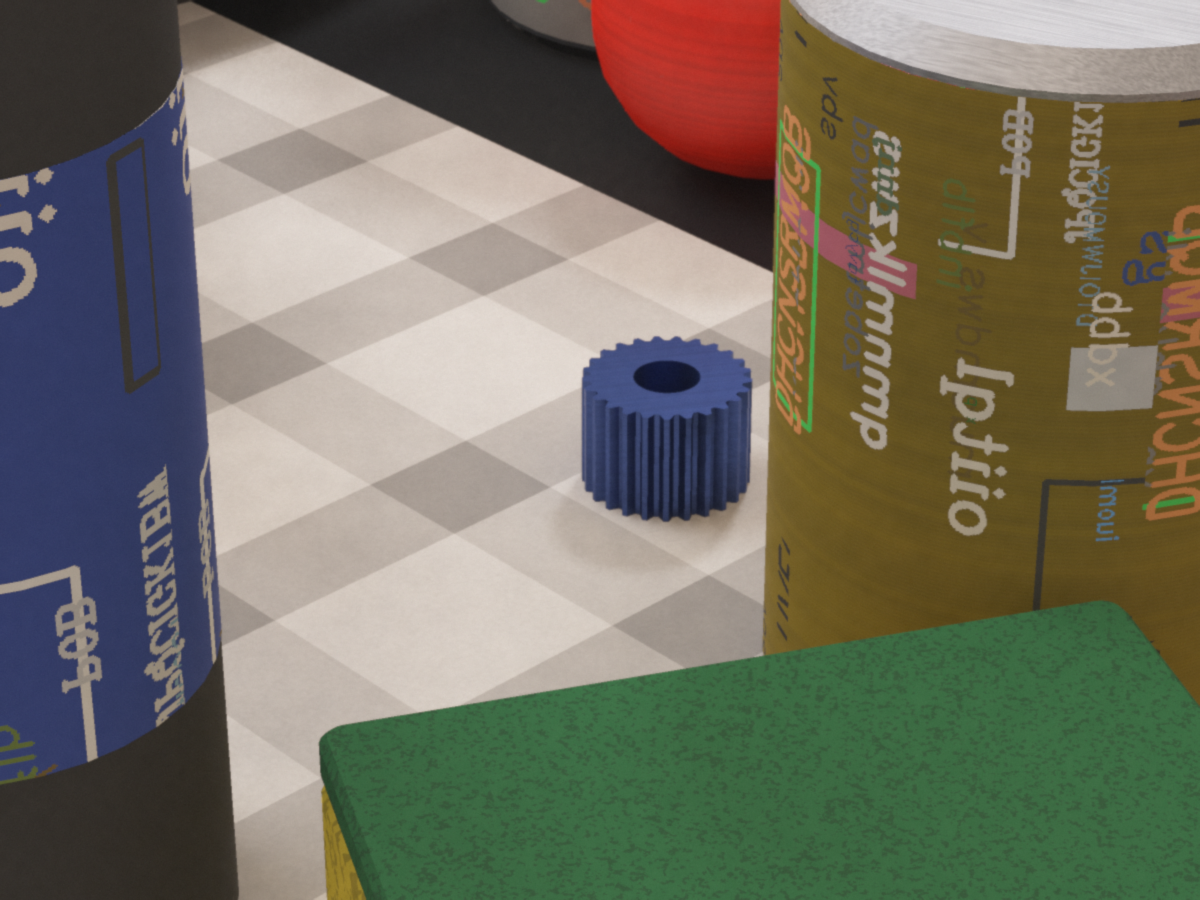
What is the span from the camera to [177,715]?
0.397 meters

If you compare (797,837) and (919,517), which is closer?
(797,837)

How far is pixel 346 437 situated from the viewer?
531 mm

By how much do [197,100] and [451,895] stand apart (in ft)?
1.000

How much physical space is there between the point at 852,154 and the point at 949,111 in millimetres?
17

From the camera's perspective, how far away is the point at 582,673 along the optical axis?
1.554 feet

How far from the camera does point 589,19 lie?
649 millimetres

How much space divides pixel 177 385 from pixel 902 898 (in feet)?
0.325

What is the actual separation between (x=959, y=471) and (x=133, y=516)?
0.105 m

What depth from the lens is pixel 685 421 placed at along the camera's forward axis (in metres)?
0.500

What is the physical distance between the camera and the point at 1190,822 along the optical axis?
0.376 metres

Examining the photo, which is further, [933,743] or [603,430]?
[603,430]

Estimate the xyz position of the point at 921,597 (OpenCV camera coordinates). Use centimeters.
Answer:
(4.1, 1.9, 42.9)

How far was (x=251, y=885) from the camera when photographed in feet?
1.418

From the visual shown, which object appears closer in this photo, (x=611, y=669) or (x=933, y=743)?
(x=933, y=743)

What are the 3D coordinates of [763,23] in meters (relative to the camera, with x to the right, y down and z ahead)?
(0.028, -0.073, 0.573)

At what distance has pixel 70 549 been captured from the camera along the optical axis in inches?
14.69
